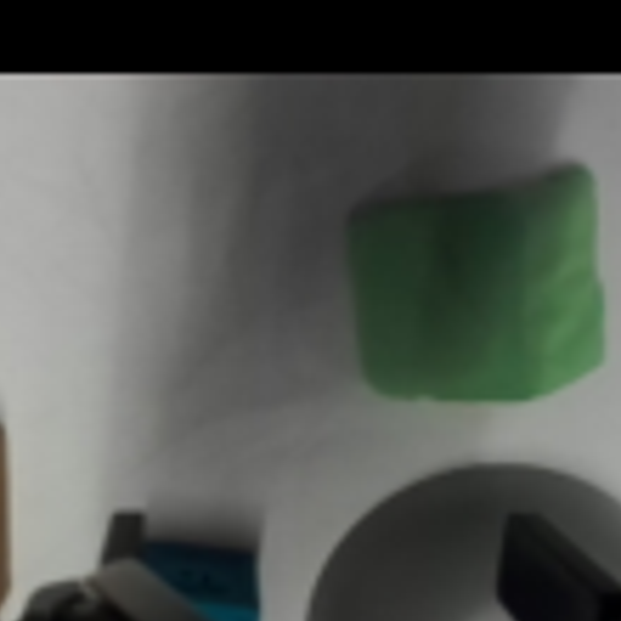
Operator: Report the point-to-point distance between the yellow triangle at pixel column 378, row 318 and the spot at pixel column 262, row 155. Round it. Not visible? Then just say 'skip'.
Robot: skip
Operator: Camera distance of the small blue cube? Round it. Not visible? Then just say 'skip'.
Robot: 0.28 m
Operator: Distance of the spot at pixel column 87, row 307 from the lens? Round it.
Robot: 0.29 m
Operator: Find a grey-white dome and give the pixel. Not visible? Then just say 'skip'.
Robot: column 443, row 618
